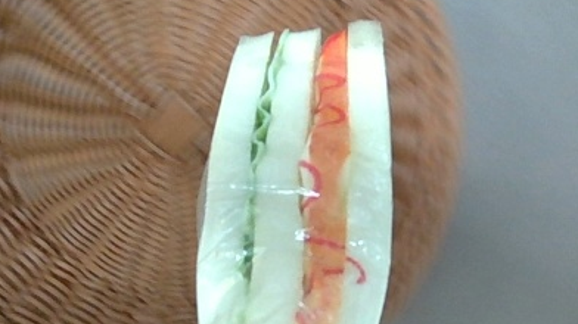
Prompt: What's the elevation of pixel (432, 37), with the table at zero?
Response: About 5.9 cm.

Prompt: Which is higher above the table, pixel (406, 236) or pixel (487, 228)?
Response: Pixel (406, 236).

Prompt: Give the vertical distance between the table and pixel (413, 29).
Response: About 6.0 cm.

